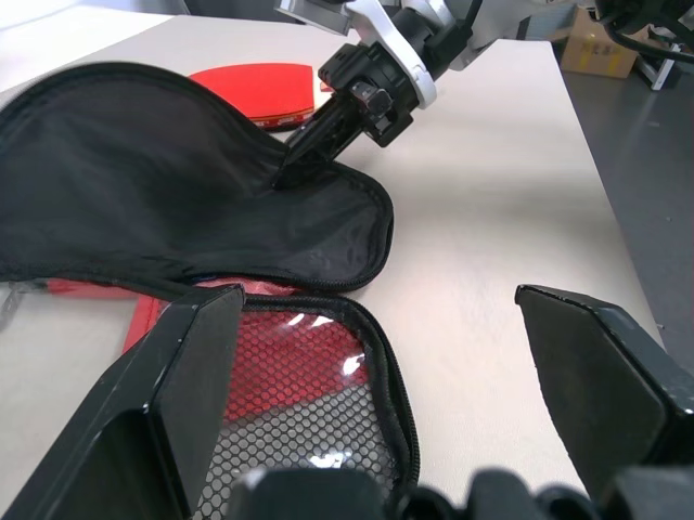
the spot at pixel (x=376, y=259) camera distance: 249 millimeters
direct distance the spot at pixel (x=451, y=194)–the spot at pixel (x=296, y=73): 245 millimeters
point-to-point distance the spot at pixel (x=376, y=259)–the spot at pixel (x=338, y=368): 78 millimeters
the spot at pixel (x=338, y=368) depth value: 192 millimeters
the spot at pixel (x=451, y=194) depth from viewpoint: 325 millimeters
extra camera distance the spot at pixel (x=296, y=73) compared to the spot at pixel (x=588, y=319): 384 millimeters
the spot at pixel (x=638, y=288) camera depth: 253 millimeters
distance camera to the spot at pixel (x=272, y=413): 174 millimeters
